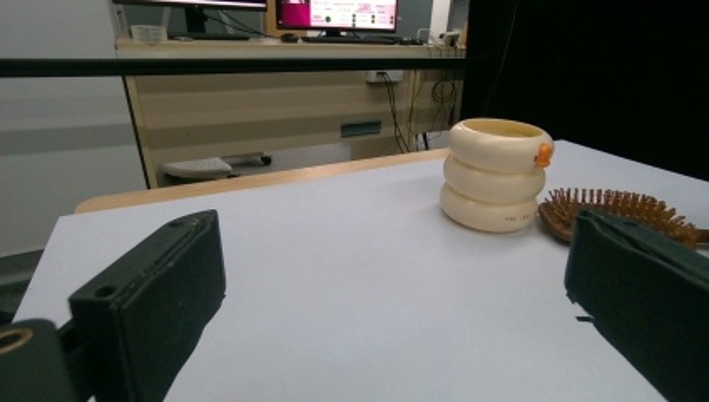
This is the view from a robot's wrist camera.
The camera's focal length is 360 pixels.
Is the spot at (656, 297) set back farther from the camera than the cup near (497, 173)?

No.

